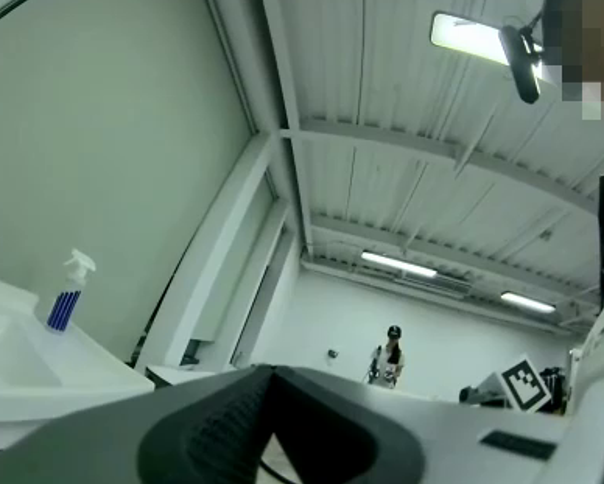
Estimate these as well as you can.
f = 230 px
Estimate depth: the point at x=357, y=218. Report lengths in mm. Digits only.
3261
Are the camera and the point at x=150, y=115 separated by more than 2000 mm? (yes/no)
no
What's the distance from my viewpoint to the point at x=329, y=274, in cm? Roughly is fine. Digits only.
436
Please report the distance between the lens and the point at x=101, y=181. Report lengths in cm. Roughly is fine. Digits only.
79
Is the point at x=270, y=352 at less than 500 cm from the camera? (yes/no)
yes
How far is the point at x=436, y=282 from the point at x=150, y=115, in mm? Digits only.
4337
